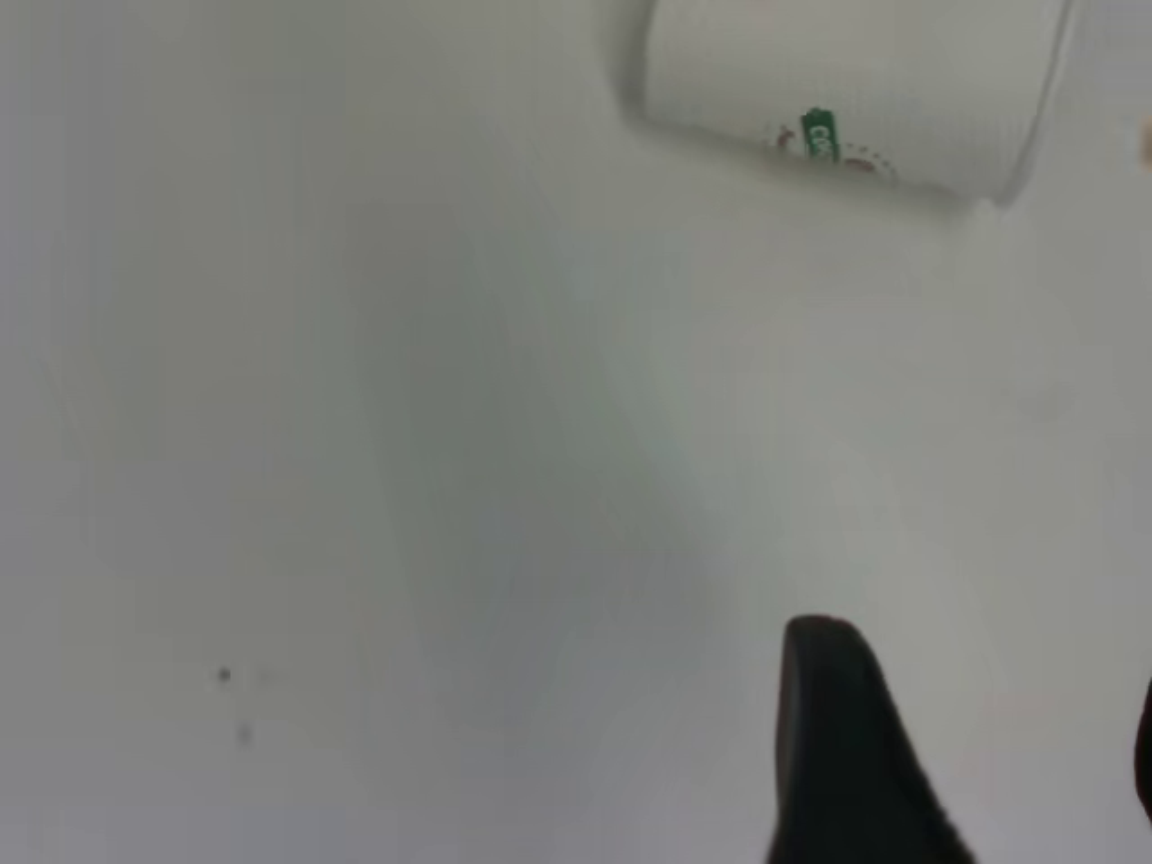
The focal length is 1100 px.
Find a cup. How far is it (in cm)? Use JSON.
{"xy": [846, 92], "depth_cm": 36.4}
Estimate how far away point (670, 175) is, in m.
0.407
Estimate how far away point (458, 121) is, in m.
0.411
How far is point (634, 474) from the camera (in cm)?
40.2
